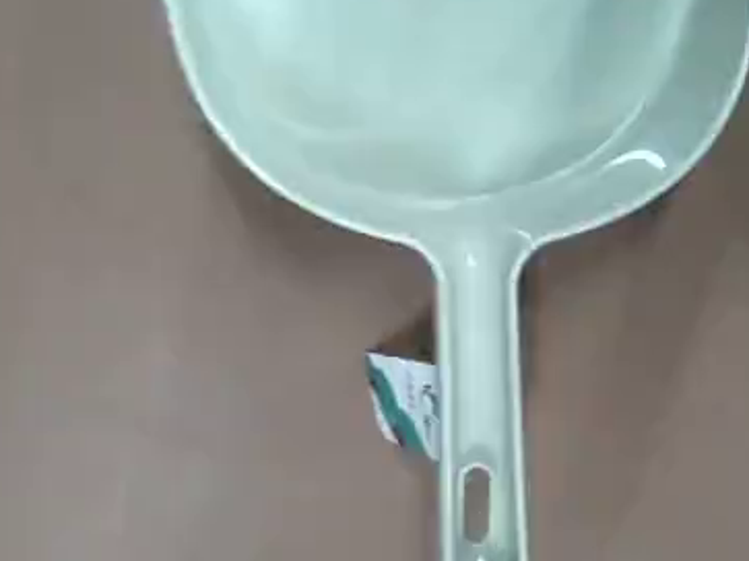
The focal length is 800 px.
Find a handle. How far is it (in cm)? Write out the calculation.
Position in the image: (479, 269)
Edge pixels: (441, 420), (519, 420)
Apparent size = 519 - 441 = 78 px
Real size: about 2.8 cm
Distance from the camera = focal length * real size / apparent size = 800 * 2.8 / 78 = 28.7 cm
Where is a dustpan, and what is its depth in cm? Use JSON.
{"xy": [469, 44], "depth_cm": 33.3}
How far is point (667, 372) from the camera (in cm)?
37.0
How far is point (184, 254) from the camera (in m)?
0.347
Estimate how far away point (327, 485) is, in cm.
37.4
